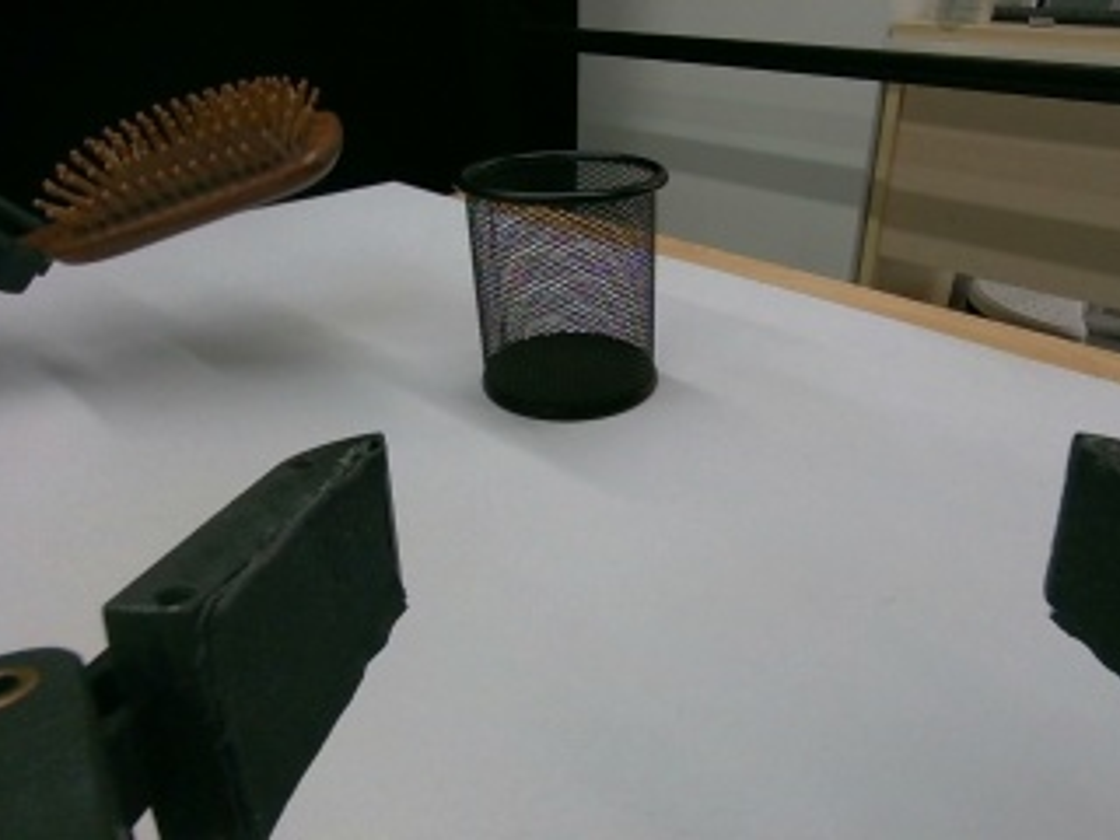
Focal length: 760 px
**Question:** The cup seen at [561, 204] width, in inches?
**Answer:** Approx. 2.9 in

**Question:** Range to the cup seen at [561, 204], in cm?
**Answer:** Approx. 28.6 cm

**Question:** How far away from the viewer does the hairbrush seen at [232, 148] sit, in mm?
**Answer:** Approx. 333 mm

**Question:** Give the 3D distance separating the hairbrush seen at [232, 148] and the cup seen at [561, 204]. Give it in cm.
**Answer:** Approx. 16.3 cm

